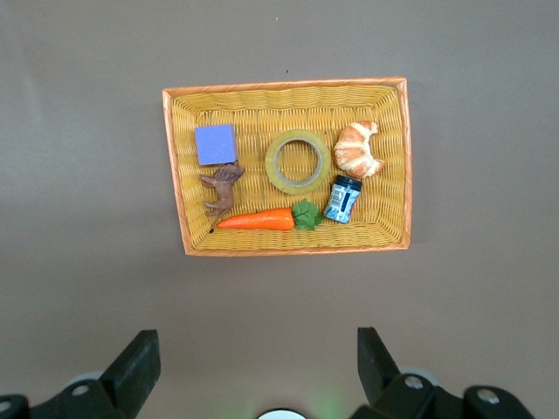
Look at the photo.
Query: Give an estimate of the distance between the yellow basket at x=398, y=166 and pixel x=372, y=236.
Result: about 0.131 metres
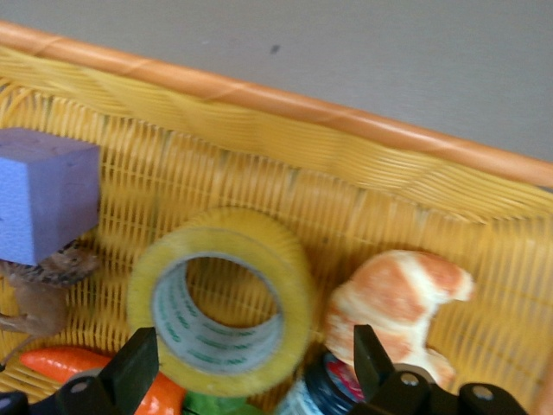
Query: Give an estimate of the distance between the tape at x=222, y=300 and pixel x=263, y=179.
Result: about 0.096 metres
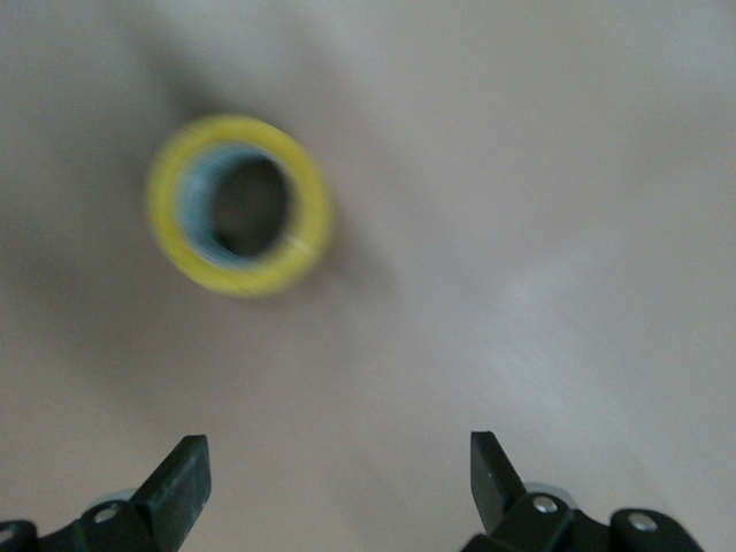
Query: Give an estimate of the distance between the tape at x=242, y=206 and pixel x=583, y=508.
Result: about 0.354 metres
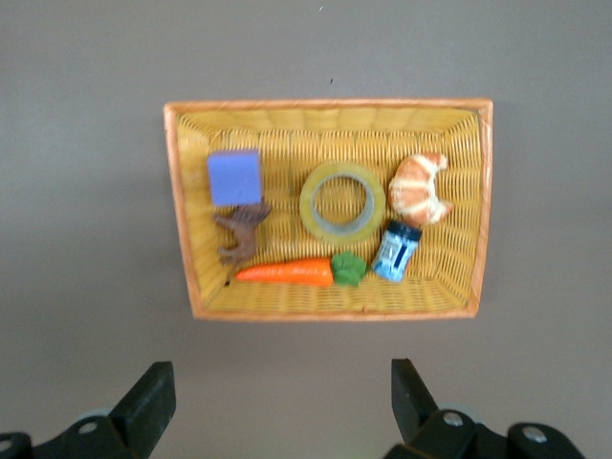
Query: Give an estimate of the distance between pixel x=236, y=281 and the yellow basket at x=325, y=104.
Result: about 0.279 metres
